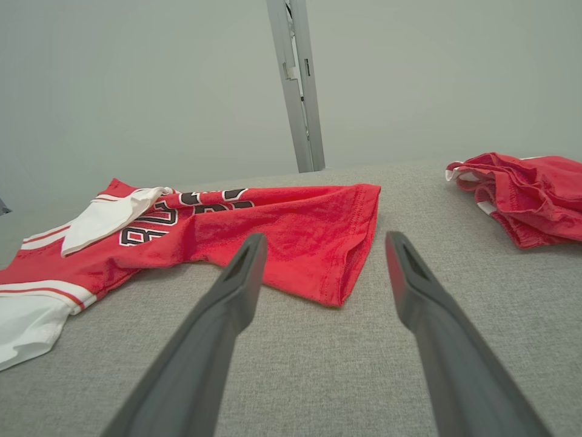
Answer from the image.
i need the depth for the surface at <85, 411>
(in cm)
20.3

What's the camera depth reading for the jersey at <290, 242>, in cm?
27.7

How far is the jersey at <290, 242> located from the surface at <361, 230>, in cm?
6.8

